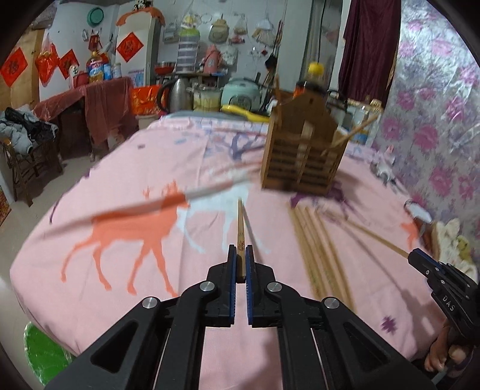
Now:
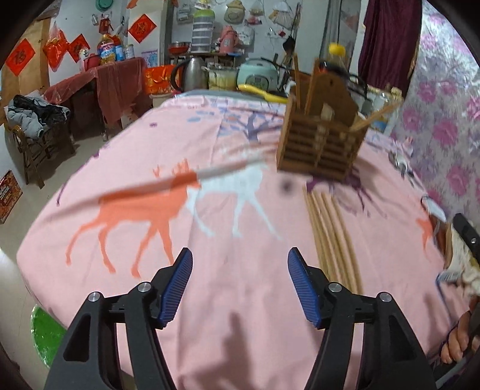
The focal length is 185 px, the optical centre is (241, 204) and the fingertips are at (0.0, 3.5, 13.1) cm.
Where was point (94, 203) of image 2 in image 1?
[87, 222]
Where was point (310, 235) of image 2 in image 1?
[297, 247]
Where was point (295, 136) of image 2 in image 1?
[278, 155]
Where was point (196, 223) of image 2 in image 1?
[187, 241]
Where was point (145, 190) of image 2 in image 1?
[136, 210]
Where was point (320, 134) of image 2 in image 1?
[301, 152]
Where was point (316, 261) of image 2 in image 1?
[303, 271]
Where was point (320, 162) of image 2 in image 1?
[302, 179]
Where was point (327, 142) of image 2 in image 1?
[309, 159]
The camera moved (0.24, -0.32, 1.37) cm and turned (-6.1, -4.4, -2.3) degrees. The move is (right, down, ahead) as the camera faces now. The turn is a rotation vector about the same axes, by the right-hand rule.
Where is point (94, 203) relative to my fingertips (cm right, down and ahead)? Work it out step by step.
Match in image 1: (87, 222)
Lens distortion: too large to triangulate
Depth ≈ 22.0 cm
Right of the camera ≈ -22.6 cm
Down from the camera ≈ -0.2 cm
From the fingertips = (right, down, depth) - fingertips = (-22.6, -0.2, 22.0) - (0.0, 3.5, 13.1) = (-22.6, -3.7, 8.9) cm
Between the fingers? no
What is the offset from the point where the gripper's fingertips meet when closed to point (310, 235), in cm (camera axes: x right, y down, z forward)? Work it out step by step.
Match in image 1: (297, 247)
Lens distortion: small
Without the rotation = (297, 247) rotated by (6.1, 4.4, 2.3) degrees = (310, 230)
Disparity in y = 230 - 235 = -5 px, too small to triangulate
Depth ≈ 23.6 cm
Right of the camera ≈ 9.5 cm
Down from the camera ≈ 4.2 cm
From the fingertips = (right, down, depth) - fingertips = (9.5, 4.2, 23.6) - (0.0, 3.5, 13.1) = (9.5, 0.7, 10.5) cm
Between the fingers? no
